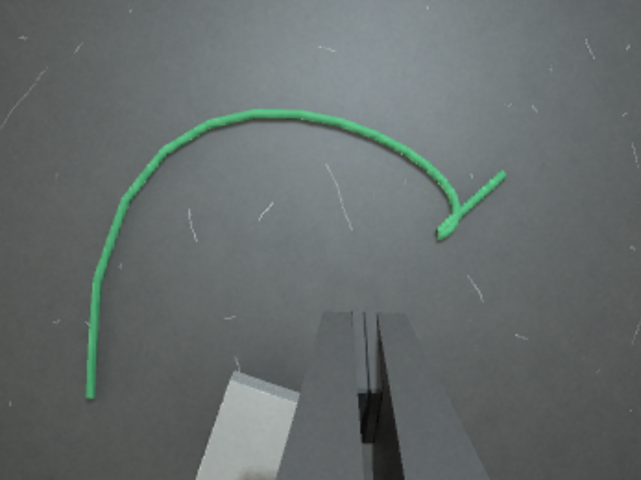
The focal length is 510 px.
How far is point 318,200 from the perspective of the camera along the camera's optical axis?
0.641 feet

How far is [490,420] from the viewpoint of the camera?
0.191m

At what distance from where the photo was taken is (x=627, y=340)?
7.99 inches

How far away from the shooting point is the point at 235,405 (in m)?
0.154

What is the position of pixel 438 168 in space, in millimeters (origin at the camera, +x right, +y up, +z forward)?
(48, 29, 203)

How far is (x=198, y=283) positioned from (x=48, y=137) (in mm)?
87

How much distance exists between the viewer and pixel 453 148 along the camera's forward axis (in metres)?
0.205

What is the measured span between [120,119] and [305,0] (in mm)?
93

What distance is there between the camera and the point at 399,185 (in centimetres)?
20.0

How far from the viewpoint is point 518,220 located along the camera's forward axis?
0.204m

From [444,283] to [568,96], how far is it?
110mm

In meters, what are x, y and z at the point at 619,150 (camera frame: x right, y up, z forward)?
(0.144, 0.043, 0.216)

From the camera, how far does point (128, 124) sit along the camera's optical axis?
0.626 feet

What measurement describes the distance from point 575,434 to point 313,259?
138mm

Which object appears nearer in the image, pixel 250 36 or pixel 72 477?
pixel 72 477
